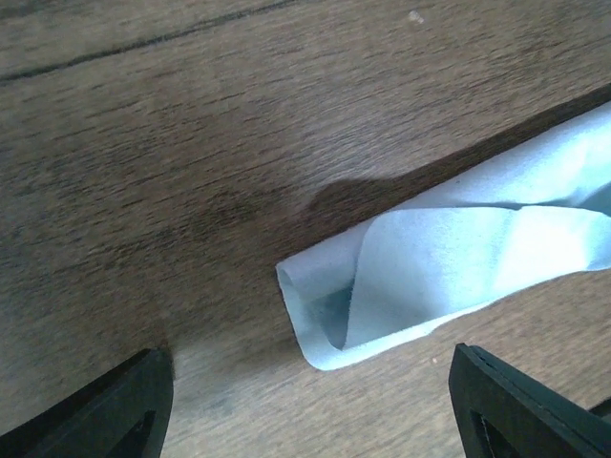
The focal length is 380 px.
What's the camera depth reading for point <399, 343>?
Estimated at 11.9 centimeters.
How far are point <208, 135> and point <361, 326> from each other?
About 5.9 centimeters apart.
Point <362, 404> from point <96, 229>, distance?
I get 9.5 centimeters.
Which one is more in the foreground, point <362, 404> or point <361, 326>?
Point <361, 326>, it seems.
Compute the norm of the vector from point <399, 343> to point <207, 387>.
Estimated: 5.9 centimeters.
